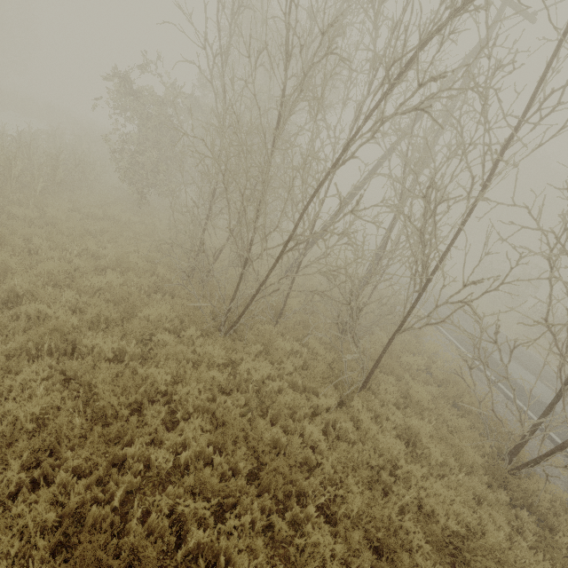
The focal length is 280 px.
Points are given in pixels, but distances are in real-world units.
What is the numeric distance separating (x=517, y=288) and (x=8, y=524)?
1282 inches

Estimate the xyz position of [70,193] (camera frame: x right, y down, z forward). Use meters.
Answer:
(-9.12, -3.85, 12.13)

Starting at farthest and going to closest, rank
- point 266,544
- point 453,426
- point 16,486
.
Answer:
point 453,426
point 266,544
point 16,486

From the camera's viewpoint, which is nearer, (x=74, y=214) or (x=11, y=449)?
(x=11, y=449)

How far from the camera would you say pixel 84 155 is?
46.9 ft

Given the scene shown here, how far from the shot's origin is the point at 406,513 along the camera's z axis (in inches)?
175

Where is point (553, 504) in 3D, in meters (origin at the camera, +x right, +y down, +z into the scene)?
(5.77, 4.72, 6.08)

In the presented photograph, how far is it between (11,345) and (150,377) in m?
2.29

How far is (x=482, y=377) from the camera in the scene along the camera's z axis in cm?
1114

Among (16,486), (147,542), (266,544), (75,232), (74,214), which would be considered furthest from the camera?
(74,214)

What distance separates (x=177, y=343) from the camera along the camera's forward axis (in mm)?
6477

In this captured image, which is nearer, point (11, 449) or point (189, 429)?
point (11, 449)

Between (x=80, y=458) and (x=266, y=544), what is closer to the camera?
(x=80, y=458)

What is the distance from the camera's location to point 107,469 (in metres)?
3.88

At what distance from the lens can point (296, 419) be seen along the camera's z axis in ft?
19.1

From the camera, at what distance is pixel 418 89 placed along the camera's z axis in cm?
403

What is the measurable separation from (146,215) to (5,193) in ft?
14.6

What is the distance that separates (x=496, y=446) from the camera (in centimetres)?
716

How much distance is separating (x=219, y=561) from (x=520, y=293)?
30371mm

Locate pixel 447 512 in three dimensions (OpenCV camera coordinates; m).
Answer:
(2.72, 3.79, 4.71)

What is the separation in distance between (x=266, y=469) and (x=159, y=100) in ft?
47.1

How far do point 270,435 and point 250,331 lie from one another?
3.01 m

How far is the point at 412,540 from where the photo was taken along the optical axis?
14.8 ft
